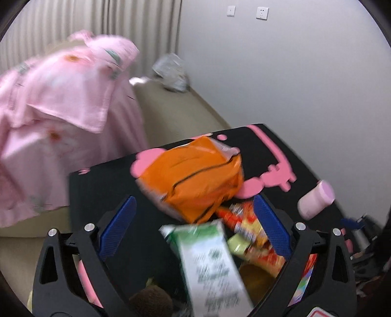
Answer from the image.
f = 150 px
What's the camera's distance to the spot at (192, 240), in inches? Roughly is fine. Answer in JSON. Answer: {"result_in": 5}
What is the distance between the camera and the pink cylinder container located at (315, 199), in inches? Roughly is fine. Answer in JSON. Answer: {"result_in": 8}
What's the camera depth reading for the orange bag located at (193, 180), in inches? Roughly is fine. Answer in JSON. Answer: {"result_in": 8}
